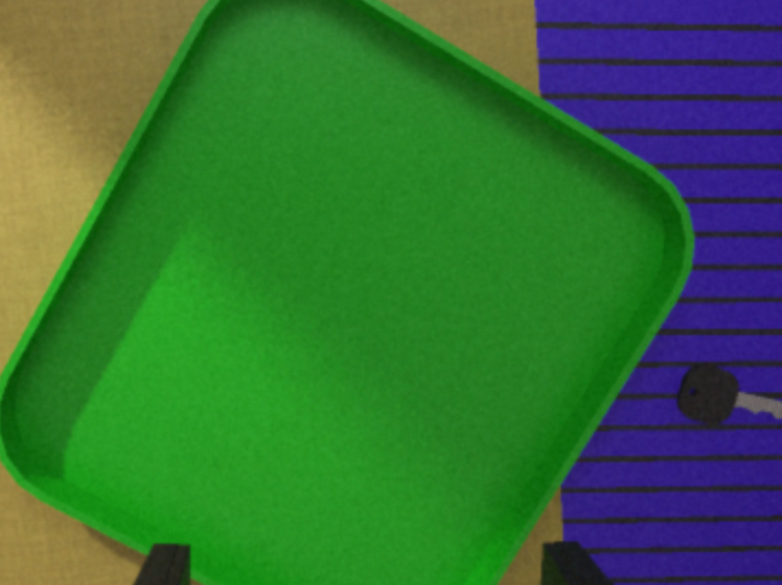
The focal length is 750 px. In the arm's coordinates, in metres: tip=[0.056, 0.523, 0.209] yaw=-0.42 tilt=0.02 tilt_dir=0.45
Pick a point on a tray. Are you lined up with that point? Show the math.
Tray: at (340, 314)
Going straight down, the gripper lands at: (326, 347)
Gap right in the image ≈ 0.006 m
Gap up in the image ≈ 0.015 m
Image right, in the arm's axes = (cos(yaw), sin(yaw)) = (cos(-0.42), sin(-0.42)) = (0.913, -0.408)
Image up, in the arm's axes = (-sin(yaw), cos(yaw)) = (0.408, 0.913)
Move = gap right × image right + gap up × image up = 0.006 × (0.913, -0.408) + 0.015 × (0.408, 0.913) = (0.012, 0.011) m
Goal = tip + move = (0.056, 0.523) + (0.012, 0.011) = (0.068, 0.534) m
Length of the move = √(0.012² + 0.011²) = 0.016 m
Lined up (within 0.02 m)? 0.016 < 0.02, so yes
